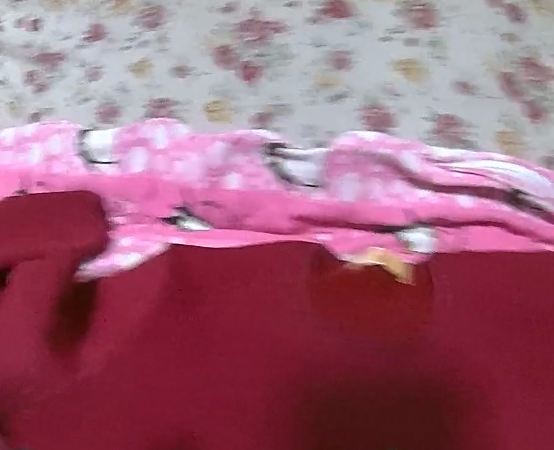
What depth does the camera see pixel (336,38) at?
Close to 0.336 m.
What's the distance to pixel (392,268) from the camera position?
I'd say 0.287 m.
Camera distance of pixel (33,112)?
The camera is 0.399 m from pixel (33,112).
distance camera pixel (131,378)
I'd say 0.198 m.
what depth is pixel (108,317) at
Looks like 0.247 m.
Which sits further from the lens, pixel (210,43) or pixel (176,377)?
Farther: pixel (210,43)
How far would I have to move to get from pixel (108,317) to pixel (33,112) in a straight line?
Looks like 0.299 m.
